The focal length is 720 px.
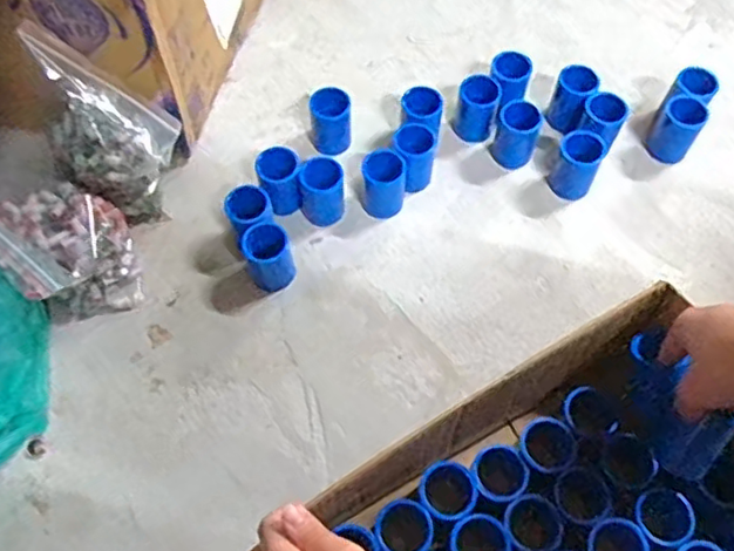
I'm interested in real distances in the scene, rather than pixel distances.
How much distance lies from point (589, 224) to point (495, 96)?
0.478 feet

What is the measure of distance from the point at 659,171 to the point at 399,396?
340 mm

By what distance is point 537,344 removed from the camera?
60.4cm

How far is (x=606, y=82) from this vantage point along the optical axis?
29.07 inches

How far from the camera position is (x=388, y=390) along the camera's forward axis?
22.80 inches

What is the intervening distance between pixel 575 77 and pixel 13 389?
55.7 centimetres

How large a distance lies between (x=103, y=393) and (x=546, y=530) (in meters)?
0.354

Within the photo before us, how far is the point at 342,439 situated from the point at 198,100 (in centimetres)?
33.7

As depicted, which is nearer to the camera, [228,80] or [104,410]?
[104,410]

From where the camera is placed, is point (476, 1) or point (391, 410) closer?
point (391, 410)

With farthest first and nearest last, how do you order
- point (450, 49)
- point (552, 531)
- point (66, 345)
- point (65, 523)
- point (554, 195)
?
point (450, 49) → point (554, 195) → point (66, 345) → point (65, 523) → point (552, 531)

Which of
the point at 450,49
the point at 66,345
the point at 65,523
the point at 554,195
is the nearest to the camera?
the point at 65,523

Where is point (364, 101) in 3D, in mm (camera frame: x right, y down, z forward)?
(-3, -175, 718)

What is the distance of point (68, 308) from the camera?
59.8 centimetres

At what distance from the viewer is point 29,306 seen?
1.867 ft

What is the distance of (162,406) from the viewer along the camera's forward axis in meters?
0.576

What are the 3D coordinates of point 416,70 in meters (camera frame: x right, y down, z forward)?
(0.051, -0.211, 0.739)

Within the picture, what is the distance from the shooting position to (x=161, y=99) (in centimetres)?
60.4

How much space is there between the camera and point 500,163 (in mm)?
685

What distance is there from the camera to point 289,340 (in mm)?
602

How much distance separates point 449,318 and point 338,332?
0.096 meters

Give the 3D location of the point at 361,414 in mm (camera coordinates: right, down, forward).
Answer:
(-4, 111, 571)

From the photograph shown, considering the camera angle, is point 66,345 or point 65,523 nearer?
point 65,523
